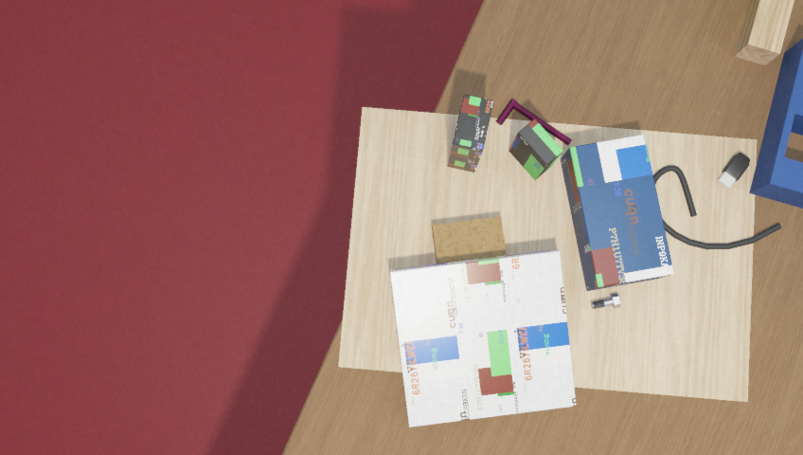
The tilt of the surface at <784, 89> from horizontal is 90°.
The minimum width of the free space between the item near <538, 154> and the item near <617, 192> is 1.1 centimeters.
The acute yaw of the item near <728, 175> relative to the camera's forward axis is 37°.
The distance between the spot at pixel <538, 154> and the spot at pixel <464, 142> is 7.3 centimeters.
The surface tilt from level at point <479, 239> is 0°.
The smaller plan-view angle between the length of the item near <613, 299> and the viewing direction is 79°.
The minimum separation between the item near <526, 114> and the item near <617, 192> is 1.2 centimeters.
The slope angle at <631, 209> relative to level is 0°.
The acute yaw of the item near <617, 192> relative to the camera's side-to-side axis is 80°.
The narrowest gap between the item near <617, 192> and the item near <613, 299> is 0.7 centimeters.
